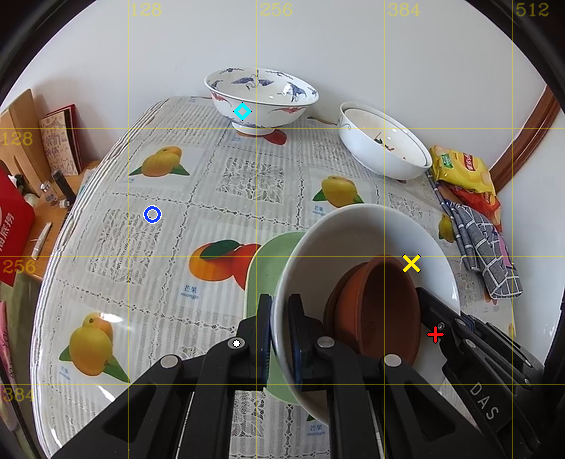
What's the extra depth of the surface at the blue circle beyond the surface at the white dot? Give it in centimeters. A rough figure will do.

13 cm

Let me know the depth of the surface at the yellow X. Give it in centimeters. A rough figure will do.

13 cm

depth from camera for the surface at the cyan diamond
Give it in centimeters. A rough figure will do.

25 cm

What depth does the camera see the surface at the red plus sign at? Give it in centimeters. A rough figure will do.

10 cm

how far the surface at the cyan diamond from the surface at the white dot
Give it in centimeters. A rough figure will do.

28 cm

